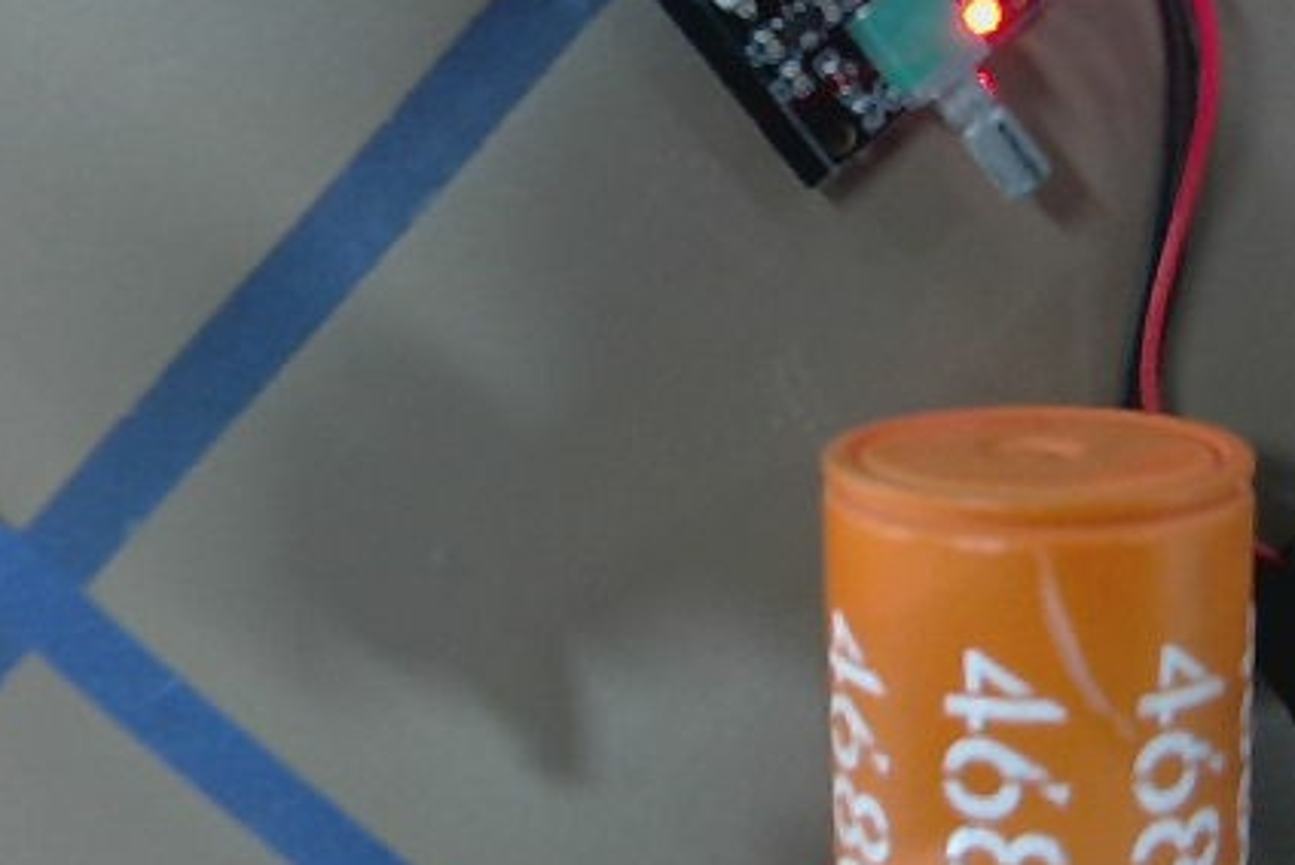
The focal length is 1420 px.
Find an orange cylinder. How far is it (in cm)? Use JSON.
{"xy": [1039, 566], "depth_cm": 13.5}
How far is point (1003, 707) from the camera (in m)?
0.138
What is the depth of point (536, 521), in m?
0.177
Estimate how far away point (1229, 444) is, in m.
0.157
